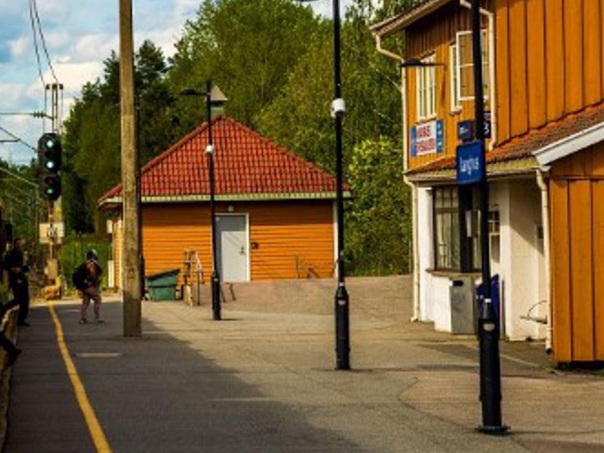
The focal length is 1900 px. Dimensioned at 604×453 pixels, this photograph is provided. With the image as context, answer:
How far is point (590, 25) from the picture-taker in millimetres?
29073

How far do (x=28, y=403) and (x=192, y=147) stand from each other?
41.0 metres

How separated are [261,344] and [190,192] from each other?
27.2 m

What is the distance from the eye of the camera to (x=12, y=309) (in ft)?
137

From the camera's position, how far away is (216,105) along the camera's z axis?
44.6m

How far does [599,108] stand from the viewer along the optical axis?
28.8 metres

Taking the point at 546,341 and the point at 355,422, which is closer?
the point at 355,422

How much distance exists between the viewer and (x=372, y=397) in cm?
2051

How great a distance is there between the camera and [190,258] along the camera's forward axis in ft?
185

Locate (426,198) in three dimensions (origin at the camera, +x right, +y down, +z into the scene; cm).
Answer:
(244, -56, 3723)

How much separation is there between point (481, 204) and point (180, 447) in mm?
3757

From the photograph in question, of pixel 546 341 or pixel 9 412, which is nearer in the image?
pixel 9 412

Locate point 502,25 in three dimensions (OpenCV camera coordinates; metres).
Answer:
(3.13, -3.15, 29.75)

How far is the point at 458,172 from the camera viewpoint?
17.4 metres

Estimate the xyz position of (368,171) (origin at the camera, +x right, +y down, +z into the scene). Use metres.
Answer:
(2.65, -2.21, 75.88)

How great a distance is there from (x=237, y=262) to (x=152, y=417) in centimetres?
4055

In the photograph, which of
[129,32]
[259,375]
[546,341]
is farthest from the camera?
[129,32]

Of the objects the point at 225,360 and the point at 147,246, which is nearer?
the point at 225,360

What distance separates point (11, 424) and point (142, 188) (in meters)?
40.1

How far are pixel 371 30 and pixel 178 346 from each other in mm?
10090

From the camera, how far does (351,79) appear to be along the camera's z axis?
78485mm

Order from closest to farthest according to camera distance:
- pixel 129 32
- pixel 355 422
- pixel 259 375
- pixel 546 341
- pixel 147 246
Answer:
pixel 355 422 → pixel 259 375 → pixel 546 341 → pixel 129 32 → pixel 147 246

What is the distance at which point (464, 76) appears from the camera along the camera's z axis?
32.1 meters
